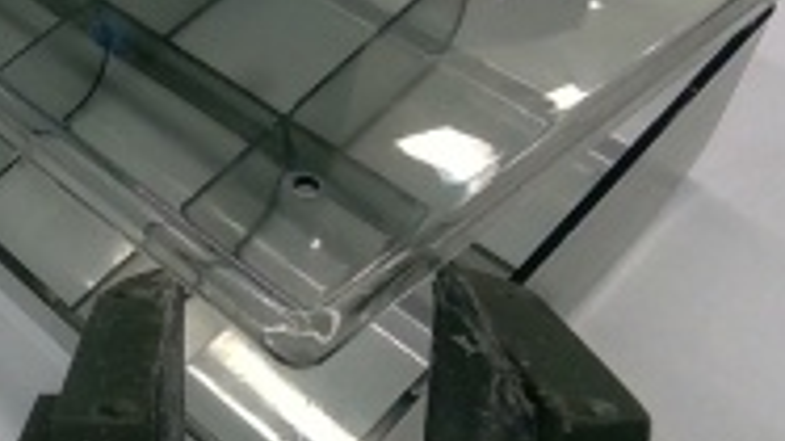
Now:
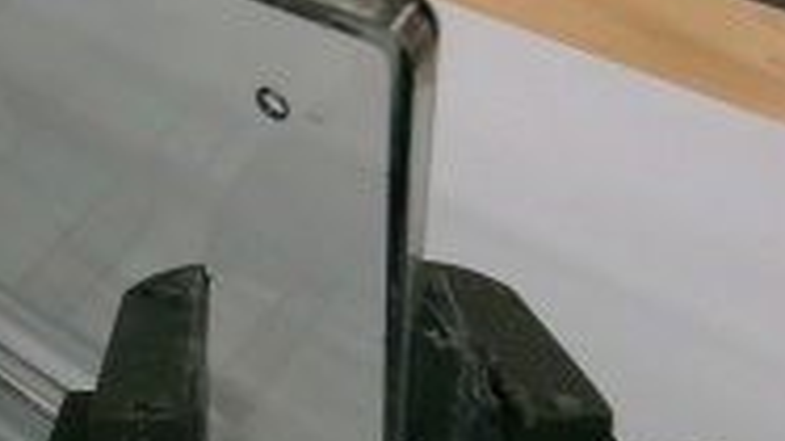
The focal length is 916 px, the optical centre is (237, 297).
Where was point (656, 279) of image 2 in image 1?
out of view
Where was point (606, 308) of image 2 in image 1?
out of view
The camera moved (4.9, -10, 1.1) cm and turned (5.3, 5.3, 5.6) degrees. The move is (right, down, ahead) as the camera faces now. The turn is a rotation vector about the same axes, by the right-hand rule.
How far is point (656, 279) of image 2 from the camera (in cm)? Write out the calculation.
In image 1: out of view, so can't triangulate
Depth by eye ≈ 24.1 cm
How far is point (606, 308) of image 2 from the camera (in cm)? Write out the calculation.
In image 1: out of view, so can't triangulate
Depth by eye ≈ 23.7 cm
